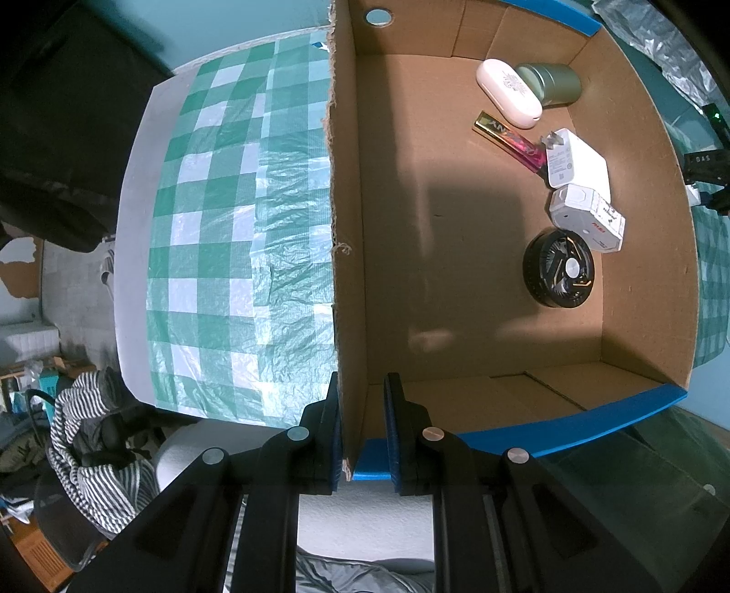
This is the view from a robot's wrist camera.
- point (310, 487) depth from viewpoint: 63 mm
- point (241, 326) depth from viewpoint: 200 mm
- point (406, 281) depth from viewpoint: 189 mm
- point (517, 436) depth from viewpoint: 95 mm
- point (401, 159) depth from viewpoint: 184 mm
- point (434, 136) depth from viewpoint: 182 mm
